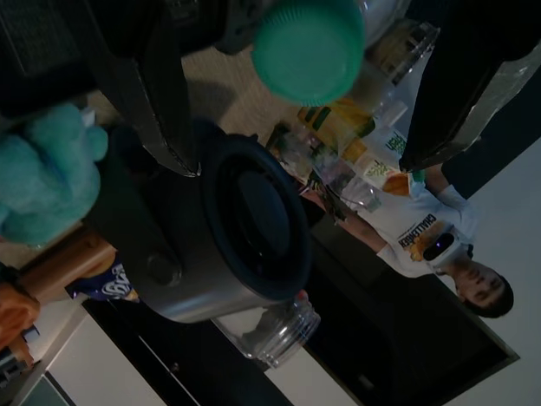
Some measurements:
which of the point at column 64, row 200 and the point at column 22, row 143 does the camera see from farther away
The point at column 64, row 200.
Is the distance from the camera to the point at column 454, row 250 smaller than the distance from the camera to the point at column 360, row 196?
No.
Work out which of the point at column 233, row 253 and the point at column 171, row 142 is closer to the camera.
The point at column 171, row 142.
